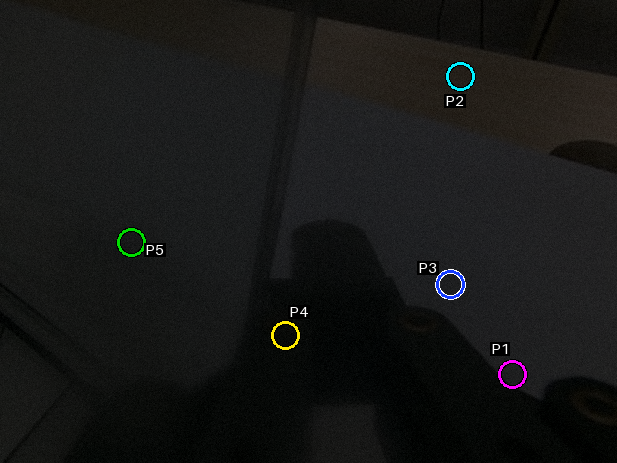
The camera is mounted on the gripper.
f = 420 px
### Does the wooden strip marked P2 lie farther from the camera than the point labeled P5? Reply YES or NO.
YES

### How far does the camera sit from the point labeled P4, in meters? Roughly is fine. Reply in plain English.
0.07 m from the camera.

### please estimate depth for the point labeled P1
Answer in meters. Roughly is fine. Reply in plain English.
Somewhere near 0.14 m.

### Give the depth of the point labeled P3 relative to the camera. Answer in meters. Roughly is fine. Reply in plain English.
Close to 0.16 m.

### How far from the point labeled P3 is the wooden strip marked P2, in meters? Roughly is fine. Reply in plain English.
They're about 0.17 m apart.

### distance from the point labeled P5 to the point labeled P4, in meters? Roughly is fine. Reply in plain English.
Around 0.14 m.

